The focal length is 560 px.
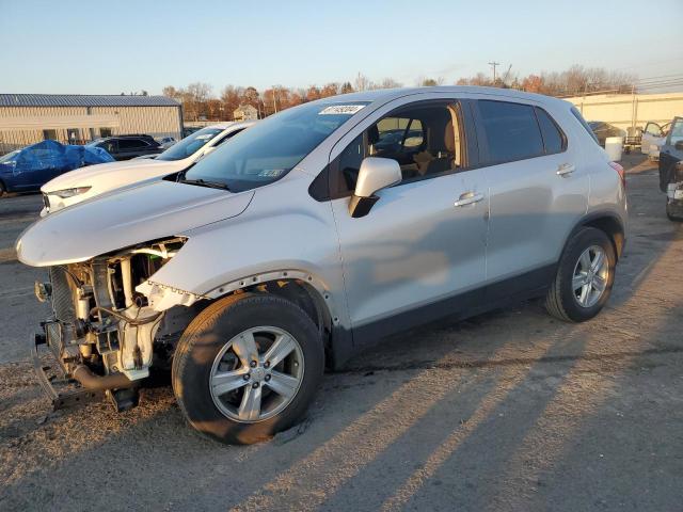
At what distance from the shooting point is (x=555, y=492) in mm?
2664

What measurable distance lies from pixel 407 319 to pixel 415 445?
0.86m

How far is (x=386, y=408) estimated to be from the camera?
139 inches

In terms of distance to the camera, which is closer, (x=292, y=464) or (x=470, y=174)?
(x=292, y=464)

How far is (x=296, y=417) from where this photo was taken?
3260 millimetres

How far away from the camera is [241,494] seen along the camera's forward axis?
2.74m

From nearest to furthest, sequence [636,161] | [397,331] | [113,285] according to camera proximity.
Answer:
1. [113,285]
2. [397,331]
3. [636,161]

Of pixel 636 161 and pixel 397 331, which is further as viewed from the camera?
pixel 636 161

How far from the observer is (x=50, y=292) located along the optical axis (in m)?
3.75

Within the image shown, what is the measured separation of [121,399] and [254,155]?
1770 millimetres

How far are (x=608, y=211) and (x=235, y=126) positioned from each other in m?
6.17

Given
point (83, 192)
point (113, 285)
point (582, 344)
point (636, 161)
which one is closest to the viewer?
point (113, 285)

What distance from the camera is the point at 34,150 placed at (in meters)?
17.3

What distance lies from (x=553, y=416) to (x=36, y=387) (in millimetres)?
3458

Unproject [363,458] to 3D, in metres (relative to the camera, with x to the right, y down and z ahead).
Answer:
(0.12, 1.08, 3.00)

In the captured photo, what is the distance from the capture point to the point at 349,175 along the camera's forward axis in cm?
343

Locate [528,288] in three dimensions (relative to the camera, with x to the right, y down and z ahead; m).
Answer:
(1.48, 0.26, 4.41)

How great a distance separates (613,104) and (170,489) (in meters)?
40.3

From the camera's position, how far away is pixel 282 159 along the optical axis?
355 centimetres

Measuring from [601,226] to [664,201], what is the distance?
27.8ft

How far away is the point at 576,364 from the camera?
13.3ft

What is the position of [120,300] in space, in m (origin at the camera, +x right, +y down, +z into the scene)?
(-1.24, 0.25, 3.14)

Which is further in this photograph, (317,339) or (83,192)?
(83,192)
